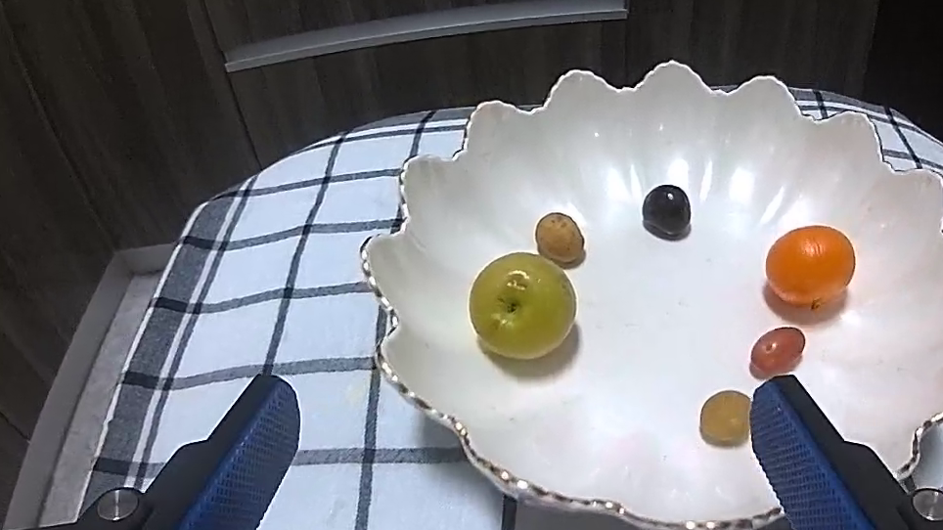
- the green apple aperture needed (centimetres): 4.6
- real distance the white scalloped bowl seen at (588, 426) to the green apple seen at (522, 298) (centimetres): 6.3
